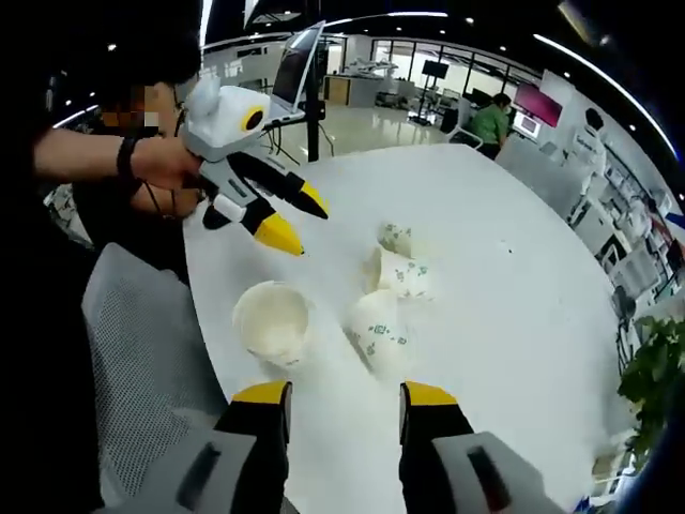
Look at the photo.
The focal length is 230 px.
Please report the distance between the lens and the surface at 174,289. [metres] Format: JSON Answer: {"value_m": 0.294}
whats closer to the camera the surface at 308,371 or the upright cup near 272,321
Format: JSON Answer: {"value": "upright cup near 272,321"}
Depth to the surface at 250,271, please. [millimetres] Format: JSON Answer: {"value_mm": 341}
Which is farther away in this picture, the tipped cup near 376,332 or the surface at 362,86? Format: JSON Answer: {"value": "surface at 362,86"}
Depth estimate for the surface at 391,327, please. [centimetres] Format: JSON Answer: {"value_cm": 23.6}
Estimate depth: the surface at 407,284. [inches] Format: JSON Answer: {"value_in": 11.2}
